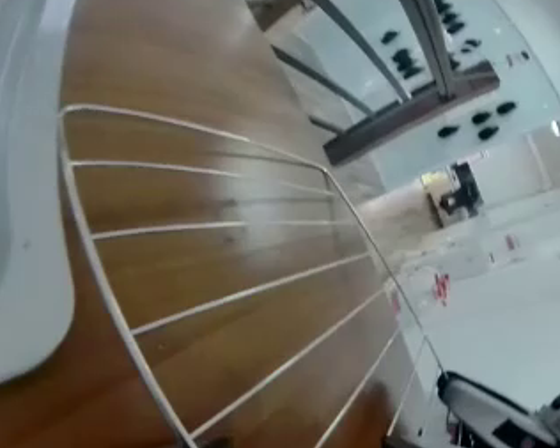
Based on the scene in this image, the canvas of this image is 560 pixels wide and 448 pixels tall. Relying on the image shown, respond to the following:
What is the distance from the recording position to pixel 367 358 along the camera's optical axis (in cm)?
16.8

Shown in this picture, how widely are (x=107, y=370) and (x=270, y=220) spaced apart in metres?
0.115

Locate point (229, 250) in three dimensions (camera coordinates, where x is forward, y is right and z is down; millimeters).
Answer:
(128, -24, 12)

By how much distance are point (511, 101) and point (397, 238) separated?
2.048 m

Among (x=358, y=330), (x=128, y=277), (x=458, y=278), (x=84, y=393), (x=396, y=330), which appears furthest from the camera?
(x=458, y=278)

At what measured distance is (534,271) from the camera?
1.547 meters

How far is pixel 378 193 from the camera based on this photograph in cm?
302.7

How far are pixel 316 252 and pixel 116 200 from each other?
12.5cm

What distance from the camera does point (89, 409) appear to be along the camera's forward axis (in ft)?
0.185

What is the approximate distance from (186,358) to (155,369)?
0.013 metres

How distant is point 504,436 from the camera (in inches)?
4.14

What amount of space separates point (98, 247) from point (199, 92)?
0.394ft

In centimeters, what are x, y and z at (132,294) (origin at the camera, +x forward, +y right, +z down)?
(8.6, -5.2, 2.2)

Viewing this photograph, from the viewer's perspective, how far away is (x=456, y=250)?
2.136 m

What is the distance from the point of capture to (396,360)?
19.7 cm

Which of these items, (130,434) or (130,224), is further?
(130,224)

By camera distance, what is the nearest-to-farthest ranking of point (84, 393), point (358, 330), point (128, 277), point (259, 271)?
point (84, 393)
point (128, 277)
point (259, 271)
point (358, 330)

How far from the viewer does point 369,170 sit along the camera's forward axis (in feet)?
10.161

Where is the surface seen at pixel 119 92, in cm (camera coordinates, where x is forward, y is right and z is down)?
(12.4, -7.7, -6.7)

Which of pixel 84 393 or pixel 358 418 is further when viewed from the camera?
pixel 358 418

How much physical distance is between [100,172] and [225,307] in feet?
0.246

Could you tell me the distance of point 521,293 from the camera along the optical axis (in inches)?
55.58

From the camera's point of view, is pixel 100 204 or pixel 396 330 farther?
pixel 396 330
